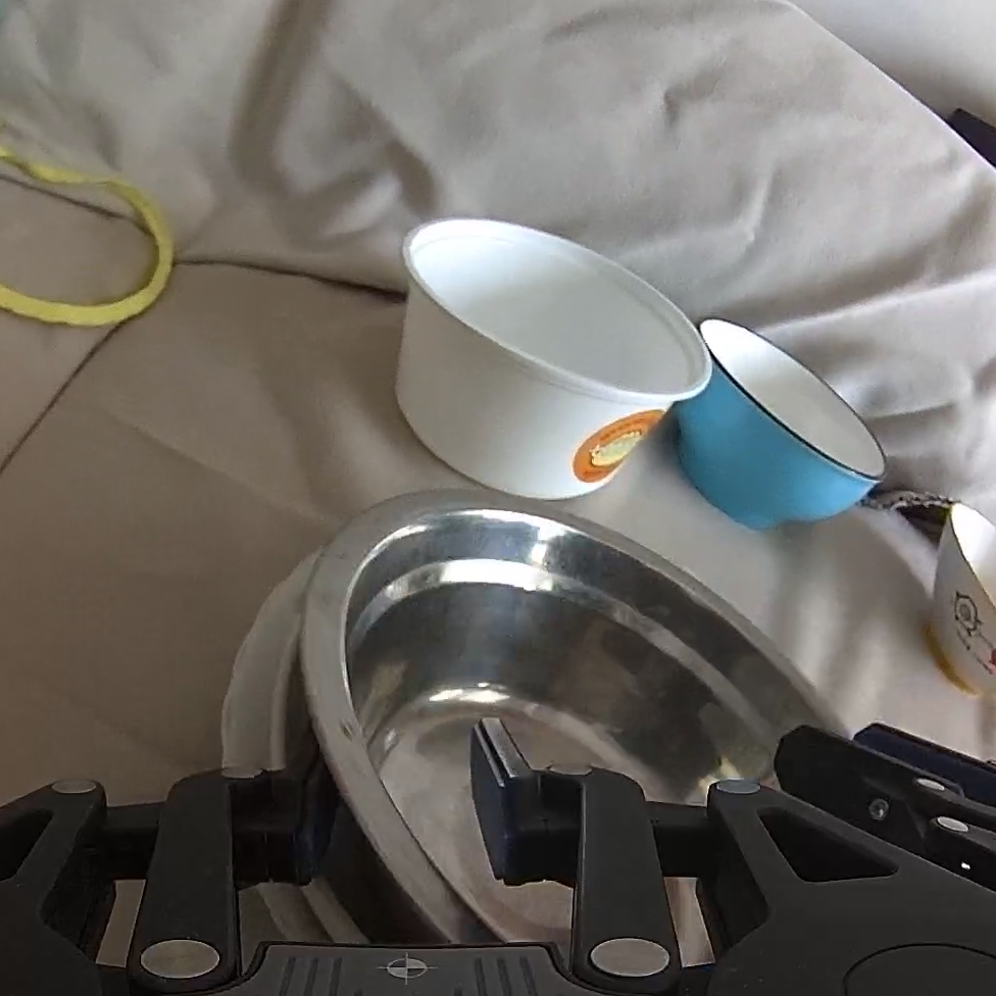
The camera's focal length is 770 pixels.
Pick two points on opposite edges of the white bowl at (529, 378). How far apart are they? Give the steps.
Real size ≈ 11.5 cm
Edge pixels: (408, 302), (653, 425)
Size in the image = √((653 - 408)² + (425 - 302)²) = 274 px
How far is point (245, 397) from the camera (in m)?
0.35
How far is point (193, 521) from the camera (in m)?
0.29
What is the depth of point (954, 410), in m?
0.46
